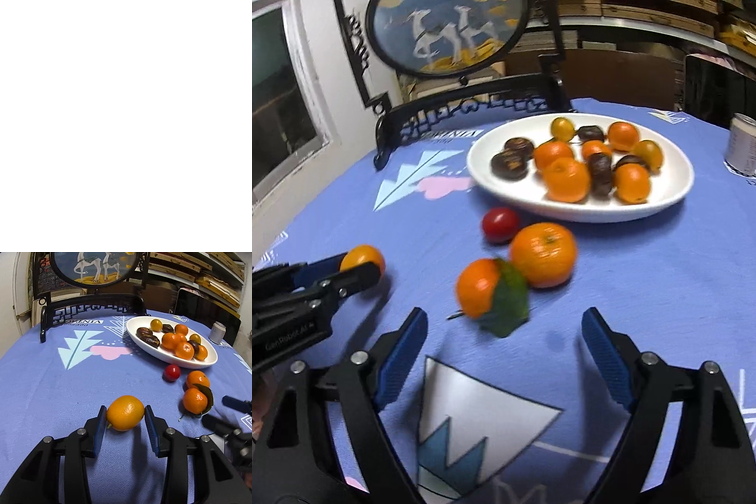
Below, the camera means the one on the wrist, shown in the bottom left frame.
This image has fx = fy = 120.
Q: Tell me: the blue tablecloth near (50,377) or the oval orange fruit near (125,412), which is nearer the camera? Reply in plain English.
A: The nearer to the camera, of the blue tablecloth near (50,377) and the oval orange fruit near (125,412), is the oval orange fruit.
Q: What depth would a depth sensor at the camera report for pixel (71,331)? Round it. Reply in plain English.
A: The camera sees pixel (71,331) at a depth of 29 cm.
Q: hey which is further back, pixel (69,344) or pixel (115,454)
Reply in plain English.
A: For pixel (69,344) versus pixel (115,454), the deeper object is pixel (69,344).
